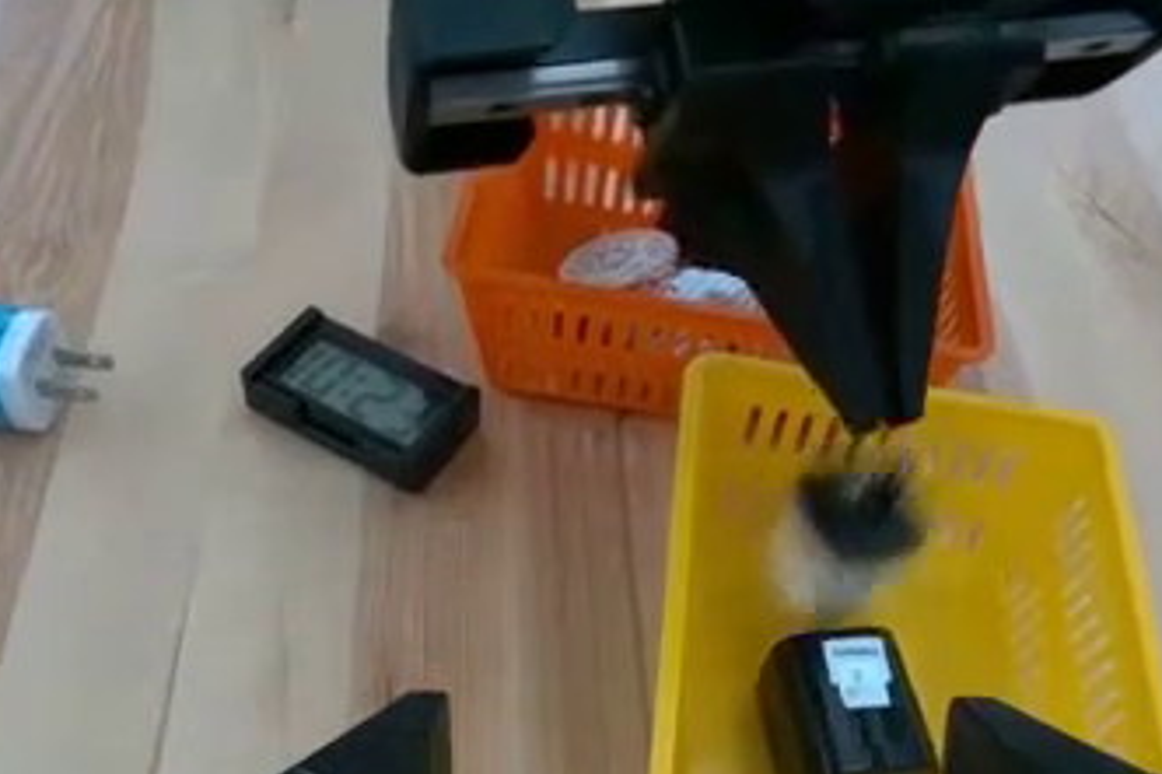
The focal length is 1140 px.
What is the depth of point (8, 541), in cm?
30.5
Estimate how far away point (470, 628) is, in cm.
30.6
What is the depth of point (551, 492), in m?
0.335
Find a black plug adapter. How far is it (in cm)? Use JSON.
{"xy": [848, 726], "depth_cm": 26.2}
